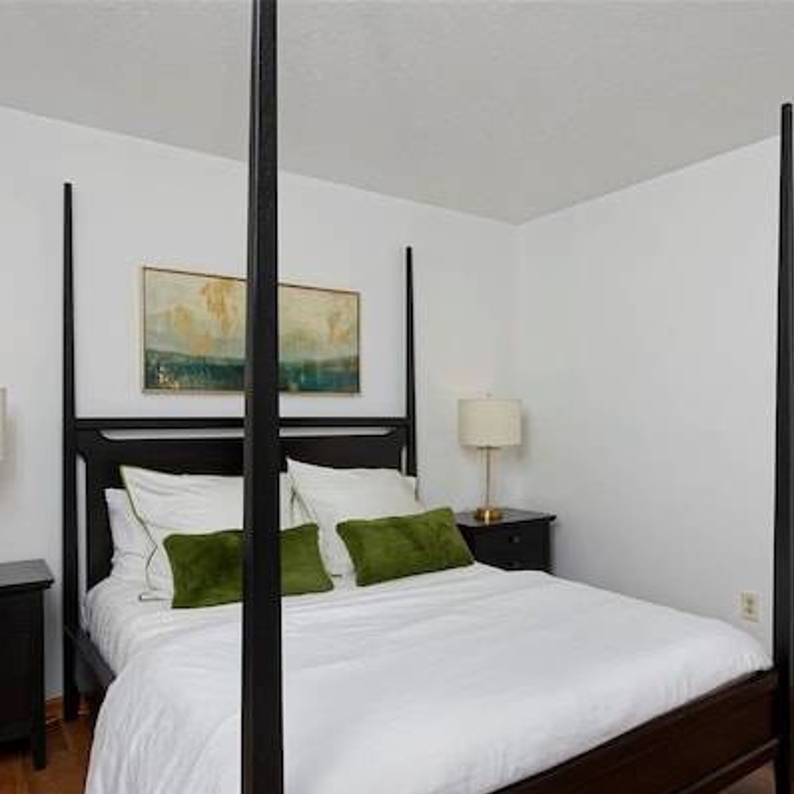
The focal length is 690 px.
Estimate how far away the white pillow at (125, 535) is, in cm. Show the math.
Opposite edges: (123, 489), (130, 580)
Physical size ≈ 36.6 cm
Apparent size = √((130 - 123)² + (580 - 489)²) = 91 px
Distance from the camera = focal length × physical size / apparent size = 690 × 36.6 / 91 = 277.5 cm
